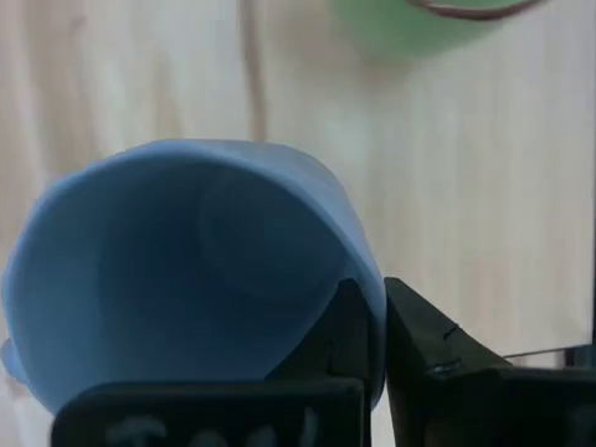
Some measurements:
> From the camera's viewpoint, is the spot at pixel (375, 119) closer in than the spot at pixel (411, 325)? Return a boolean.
False
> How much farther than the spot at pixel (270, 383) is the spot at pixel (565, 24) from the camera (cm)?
18.8
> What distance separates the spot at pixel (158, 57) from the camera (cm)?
25.5
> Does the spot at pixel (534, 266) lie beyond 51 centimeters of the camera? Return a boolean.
False
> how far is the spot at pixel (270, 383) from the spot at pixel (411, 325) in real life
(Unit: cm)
4.5
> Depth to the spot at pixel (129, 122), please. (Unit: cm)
26.0
